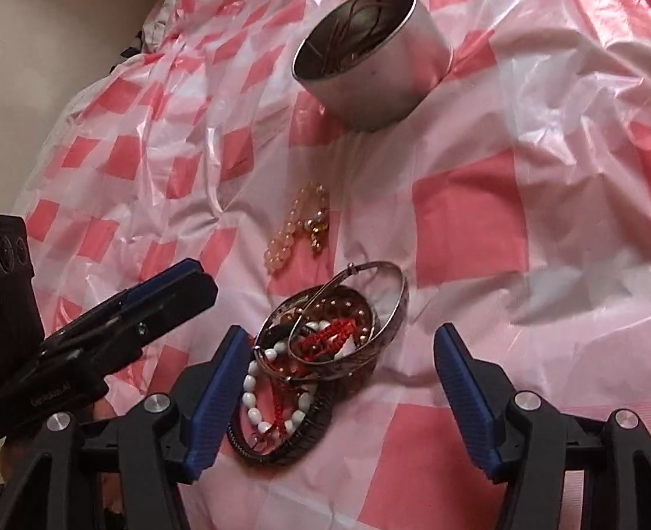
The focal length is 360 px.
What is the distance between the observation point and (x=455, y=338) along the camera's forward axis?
0.106m

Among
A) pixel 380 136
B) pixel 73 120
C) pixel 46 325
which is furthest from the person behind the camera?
pixel 73 120

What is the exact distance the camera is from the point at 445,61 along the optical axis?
0.603ft

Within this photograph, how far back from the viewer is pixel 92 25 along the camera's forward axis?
616 mm

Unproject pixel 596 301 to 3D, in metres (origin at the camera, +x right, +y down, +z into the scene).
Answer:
(0.096, 0.015, 0.100)

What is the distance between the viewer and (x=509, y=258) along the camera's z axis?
13.1 cm

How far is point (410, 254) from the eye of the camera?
6.62 inches

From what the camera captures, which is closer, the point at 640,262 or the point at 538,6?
the point at 640,262

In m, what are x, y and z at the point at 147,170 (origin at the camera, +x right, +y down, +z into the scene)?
(-0.221, -0.113, 0.391)

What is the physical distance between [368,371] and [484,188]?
0.099 meters

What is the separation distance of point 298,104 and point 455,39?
13.4 cm

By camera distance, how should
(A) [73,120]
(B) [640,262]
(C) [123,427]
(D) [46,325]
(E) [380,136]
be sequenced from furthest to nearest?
(A) [73,120]
(D) [46,325]
(E) [380,136]
(B) [640,262]
(C) [123,427]

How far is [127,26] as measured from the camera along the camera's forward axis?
0.685 meters

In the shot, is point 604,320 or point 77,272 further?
point 77,272

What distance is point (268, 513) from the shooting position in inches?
5.88

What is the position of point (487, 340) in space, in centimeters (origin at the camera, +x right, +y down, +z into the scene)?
(6.2, 3.0, 12.6)

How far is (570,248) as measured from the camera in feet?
0.366

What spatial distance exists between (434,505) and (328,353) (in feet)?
0.291

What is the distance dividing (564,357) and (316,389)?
11.1cm

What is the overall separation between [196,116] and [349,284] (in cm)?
36.3

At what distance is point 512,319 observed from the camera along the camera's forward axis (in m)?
0.122

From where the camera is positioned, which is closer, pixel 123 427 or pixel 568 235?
pixel 123 427

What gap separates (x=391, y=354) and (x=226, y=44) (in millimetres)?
502
